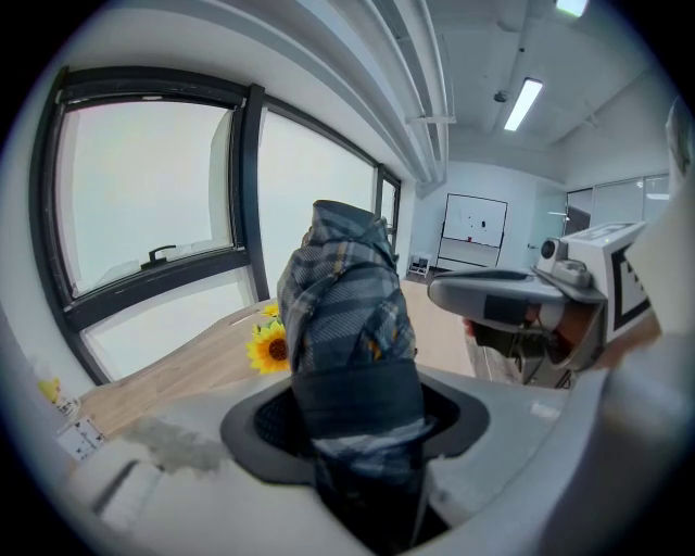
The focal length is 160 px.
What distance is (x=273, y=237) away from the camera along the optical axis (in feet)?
3.102

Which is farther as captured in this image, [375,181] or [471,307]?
[375,181]

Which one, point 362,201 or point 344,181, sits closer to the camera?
point 344,181

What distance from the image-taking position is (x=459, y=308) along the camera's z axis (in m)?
0.117

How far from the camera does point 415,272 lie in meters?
3.213

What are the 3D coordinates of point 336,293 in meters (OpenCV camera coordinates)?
(-0.008, 0.008, 0.094)

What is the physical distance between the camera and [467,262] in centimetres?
275.5

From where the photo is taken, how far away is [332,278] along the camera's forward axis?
0.097m

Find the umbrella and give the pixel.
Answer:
(348,315)

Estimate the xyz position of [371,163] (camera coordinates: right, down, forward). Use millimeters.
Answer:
(249, -1348, 1643)

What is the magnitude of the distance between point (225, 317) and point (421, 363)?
2.180 ft

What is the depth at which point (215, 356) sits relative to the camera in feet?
1.138

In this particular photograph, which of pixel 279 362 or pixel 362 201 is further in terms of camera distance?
pixel 362 201

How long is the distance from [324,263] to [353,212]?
4.3cm

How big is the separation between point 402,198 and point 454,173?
1.337 metres

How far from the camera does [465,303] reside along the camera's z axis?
0.370 feet

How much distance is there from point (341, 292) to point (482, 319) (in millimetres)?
110

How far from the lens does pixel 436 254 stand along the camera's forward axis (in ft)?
10.139
